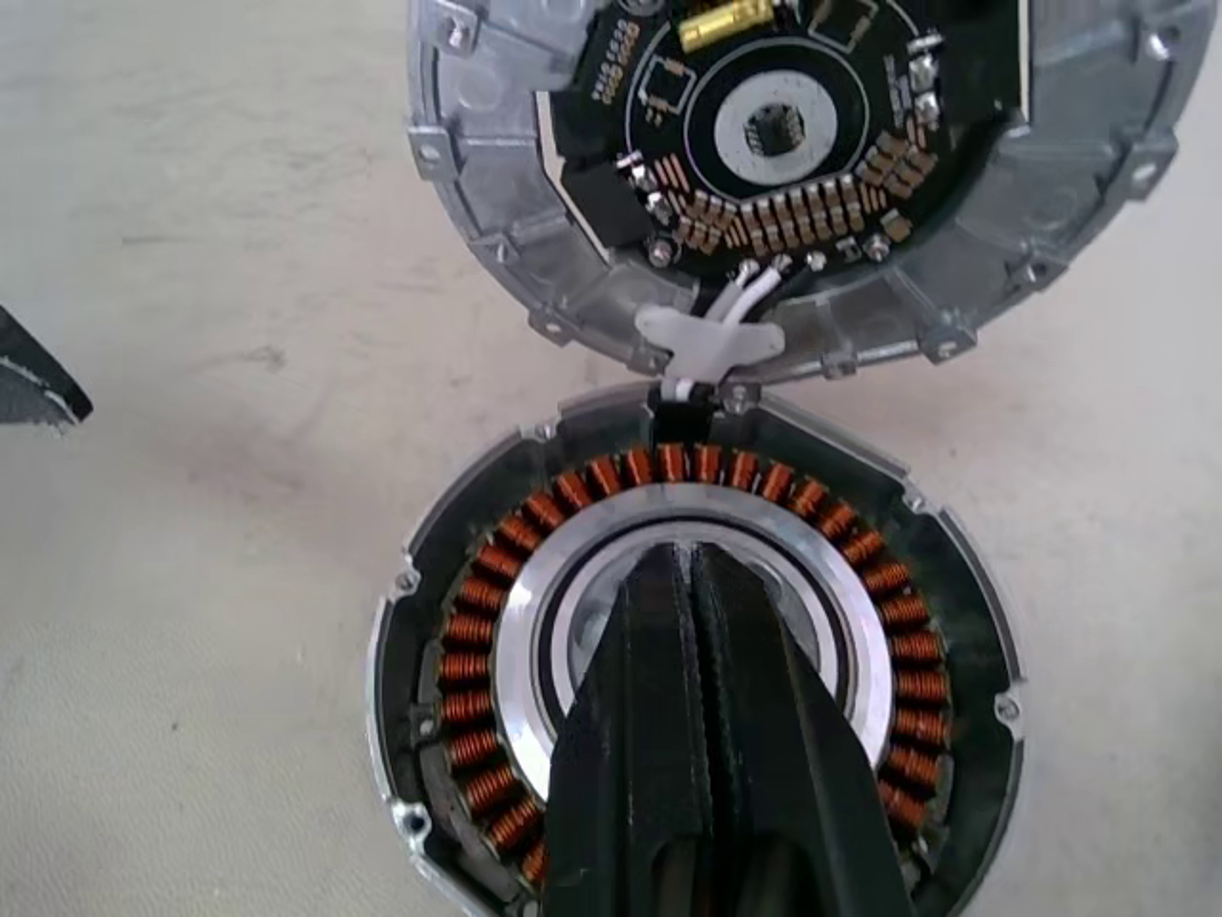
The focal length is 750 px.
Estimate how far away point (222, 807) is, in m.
0.122
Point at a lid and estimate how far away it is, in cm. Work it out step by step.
Position in the image: (745, 190)
Endpoints: (442, 198), (1138, 198)
Apparent span = 1138 − 442 = 696 px
True span ≈ 9.0 cm
Distance from the camera = focal length × true span ÷ apparent span = 750 × 9.0 ÷ 696 = 9.7 cm
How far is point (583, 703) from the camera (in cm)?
7.3
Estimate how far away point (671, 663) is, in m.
0.072
